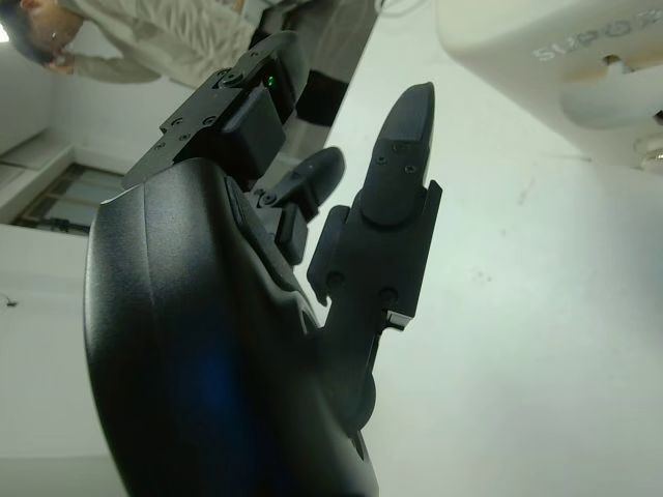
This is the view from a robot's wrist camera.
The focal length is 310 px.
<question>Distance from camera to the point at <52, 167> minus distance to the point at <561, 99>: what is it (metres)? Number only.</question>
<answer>3.53</answer>
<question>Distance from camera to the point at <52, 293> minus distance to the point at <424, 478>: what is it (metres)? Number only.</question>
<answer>2.01</answer>
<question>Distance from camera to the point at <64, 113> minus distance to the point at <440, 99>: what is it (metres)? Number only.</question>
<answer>3.32</answer>
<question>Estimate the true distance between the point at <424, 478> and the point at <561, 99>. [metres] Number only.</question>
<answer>0.29</answer>
